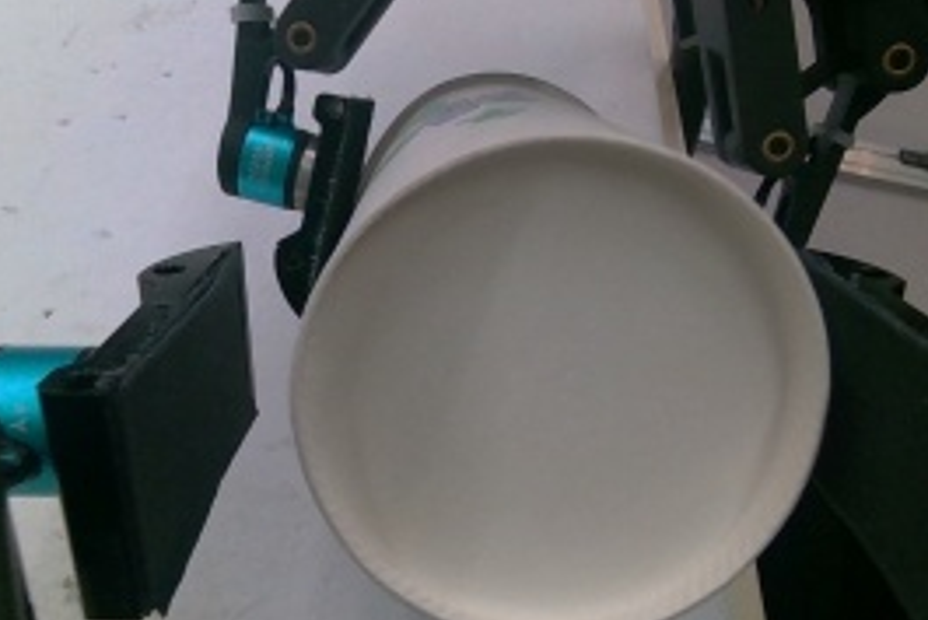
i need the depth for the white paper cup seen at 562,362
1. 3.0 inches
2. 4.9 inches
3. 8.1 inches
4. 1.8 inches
1
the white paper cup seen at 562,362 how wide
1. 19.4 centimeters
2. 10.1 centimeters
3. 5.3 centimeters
3
